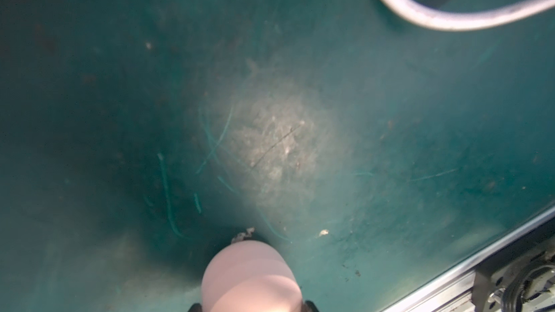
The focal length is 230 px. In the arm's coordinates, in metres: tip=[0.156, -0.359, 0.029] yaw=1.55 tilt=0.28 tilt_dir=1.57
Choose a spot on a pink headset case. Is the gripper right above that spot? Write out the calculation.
Pink headset case: at (249, 283)
Where the gripper would land: (253, 306)
Error right in the picture ~ -0.003 m
Error up in the picture ~ 0.020 m
Picture right, in the arm's axes = (cos(yaw), sin(yaw)) = (cos(1.55), sin(1.55)) = (0.021, 1.000)
Picture up, in the arm's axes = (-sin(yaw), cos(yaw)) = (-1.000, 0.021)
Move = error right * picture right + error up * picture up = -0.003 * (0.021, 1.000) + 0.020 * (-1.000, 0.021) = (-0.020, -0.003) m
Goal = tip + move = (0.156, -0.359) + (-0.020, -0.003) = (0.136, -0.362) m
Length of the move = sqrt((-0.020)**2 + (-0.003)**2) = 0.02022 m
Lined up (within 0.02 m)? 0.02022 >= 0.02, so no
